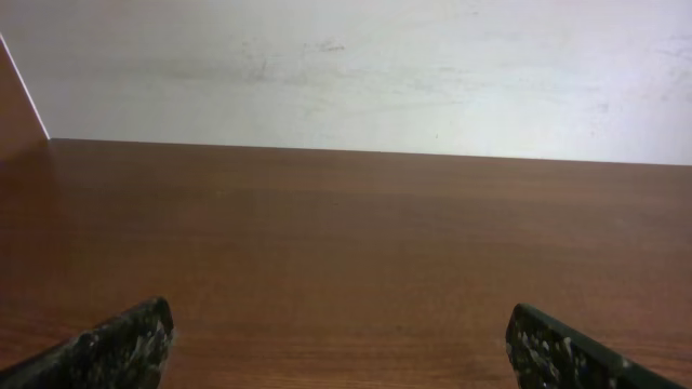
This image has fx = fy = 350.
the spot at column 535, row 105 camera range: 22.7 inches
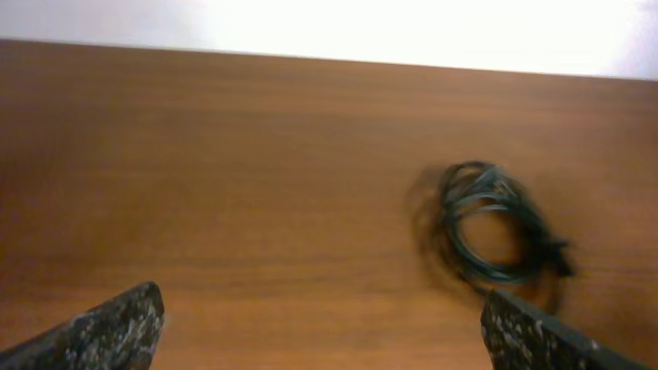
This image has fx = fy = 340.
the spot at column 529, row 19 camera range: 21.8 inches
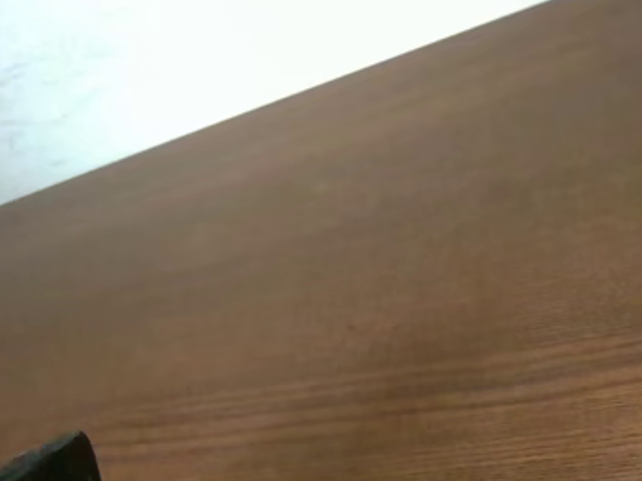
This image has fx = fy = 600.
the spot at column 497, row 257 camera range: 12.7 inches
